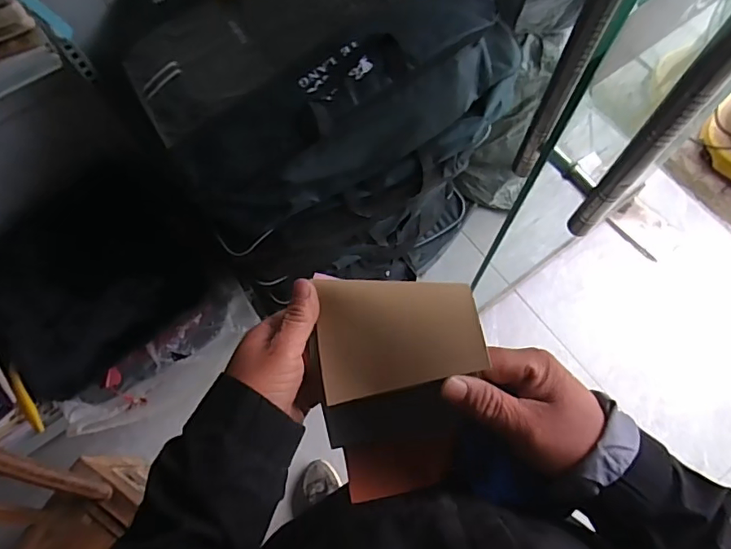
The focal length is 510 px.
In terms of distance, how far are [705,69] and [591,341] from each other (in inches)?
48.73

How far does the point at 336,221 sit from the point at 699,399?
122.1 cm

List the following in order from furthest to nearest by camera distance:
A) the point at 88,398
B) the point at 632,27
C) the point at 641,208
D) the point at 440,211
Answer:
the point at 641,208, the point at 440,211, the point at 88,398, the point at 632,27

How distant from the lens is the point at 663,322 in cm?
159.8

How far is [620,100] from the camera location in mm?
1364

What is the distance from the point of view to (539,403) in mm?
336

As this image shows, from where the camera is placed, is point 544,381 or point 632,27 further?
point 632,27

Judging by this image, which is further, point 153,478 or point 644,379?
point 644,379

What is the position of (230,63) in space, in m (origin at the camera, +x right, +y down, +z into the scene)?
(-0.246, -0.386, 0.927)

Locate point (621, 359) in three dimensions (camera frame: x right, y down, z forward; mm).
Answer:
(786, 261, 1557)

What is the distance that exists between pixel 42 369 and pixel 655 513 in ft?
4.14

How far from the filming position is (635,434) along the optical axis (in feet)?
1.13

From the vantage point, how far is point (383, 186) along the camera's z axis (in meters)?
1.08

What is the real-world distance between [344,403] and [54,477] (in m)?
0.92

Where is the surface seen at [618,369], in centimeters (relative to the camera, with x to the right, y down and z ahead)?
(77.5, 29.1, 155.5)

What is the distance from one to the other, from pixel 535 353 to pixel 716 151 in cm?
191.2

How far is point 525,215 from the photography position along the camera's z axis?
1570mm

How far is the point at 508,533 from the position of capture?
29.3 centimetres

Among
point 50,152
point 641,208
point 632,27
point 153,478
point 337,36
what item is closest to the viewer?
point 153,478

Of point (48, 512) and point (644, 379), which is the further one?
point (644, 379)

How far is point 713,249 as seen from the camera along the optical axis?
1.64m

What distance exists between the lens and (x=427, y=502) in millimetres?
347

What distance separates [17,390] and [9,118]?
2.003 ft
